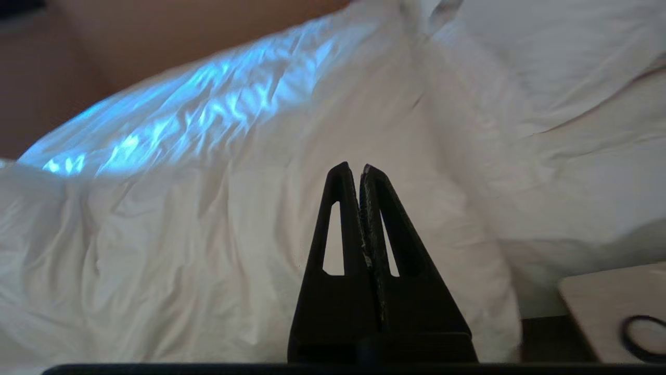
[request] Please tell me the depth of the surface at 123,261 as seen from the camera.
[reply] 26.8 inches
[request] How far is the duvet @ 208,219 from me, looking through this camera?
[reply] 27.1 inches
[request] Between the duvet @ 208,219 and the surface at 45,68, how far is it?
[reply] 95.1 inches
